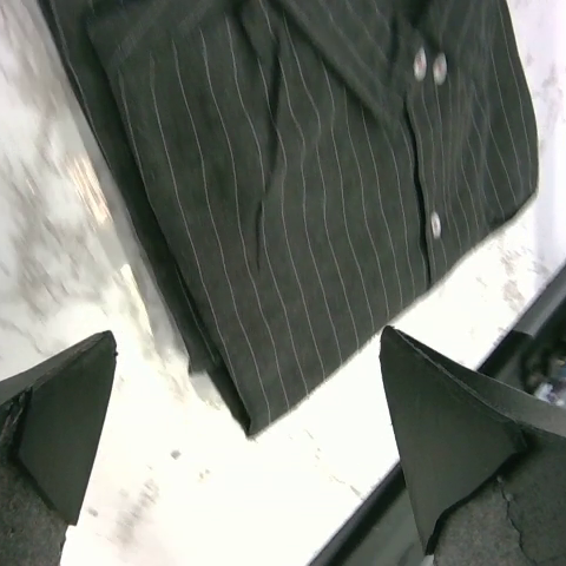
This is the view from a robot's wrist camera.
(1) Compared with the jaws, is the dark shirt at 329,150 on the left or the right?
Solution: right
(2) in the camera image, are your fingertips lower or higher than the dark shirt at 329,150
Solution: lower
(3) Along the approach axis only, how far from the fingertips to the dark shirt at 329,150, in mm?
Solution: 90
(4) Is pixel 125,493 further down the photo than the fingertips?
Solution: yes
